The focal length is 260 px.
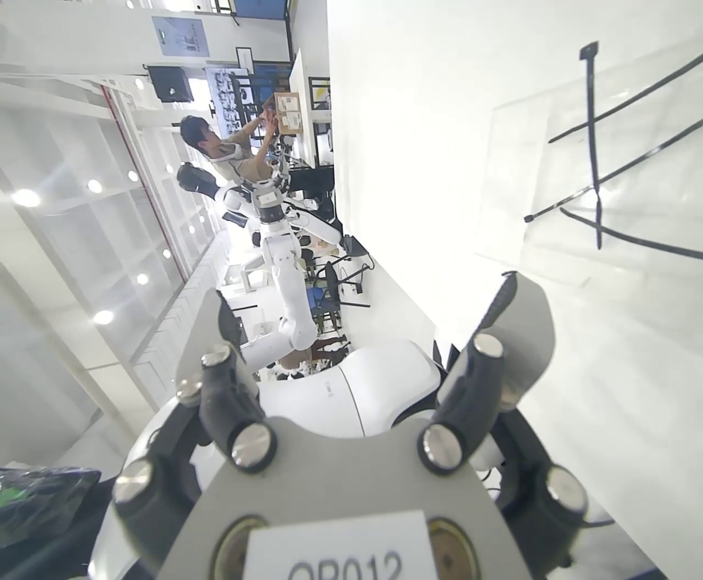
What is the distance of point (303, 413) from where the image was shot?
18.87 inches

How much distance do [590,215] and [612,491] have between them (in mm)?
178

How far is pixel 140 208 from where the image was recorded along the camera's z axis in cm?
451.8

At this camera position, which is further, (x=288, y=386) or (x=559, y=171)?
(x=288, y=386)

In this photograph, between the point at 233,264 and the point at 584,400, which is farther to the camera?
the point at 233,264

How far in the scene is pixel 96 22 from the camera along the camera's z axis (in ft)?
10.013

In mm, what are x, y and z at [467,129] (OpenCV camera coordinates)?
(102, -134, 229)

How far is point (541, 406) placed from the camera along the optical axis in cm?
20.1

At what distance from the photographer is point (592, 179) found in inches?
5.69

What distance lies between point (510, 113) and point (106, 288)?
5.217 m

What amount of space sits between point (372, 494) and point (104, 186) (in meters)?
5.880

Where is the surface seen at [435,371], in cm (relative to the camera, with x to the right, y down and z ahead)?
(17.2, 20.6, 54.0)

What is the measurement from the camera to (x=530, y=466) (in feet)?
0.229

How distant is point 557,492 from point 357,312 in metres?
3.412

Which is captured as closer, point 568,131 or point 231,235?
point 568,131

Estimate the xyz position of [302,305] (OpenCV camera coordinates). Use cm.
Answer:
(-16.2, 8.7, 75.7)

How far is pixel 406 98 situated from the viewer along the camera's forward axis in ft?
1.033

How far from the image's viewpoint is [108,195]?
388.6 cm

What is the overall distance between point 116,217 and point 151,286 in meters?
1.246

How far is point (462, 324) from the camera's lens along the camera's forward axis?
282 mm

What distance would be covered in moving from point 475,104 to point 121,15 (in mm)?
5374

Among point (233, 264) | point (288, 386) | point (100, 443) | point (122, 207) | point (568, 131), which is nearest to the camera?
point (568, 131)

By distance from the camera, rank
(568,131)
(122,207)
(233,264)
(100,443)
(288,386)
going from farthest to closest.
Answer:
1. (233,264)
2. (122,207)
3. (100,443)
4. (288,386)
5. (568,131)
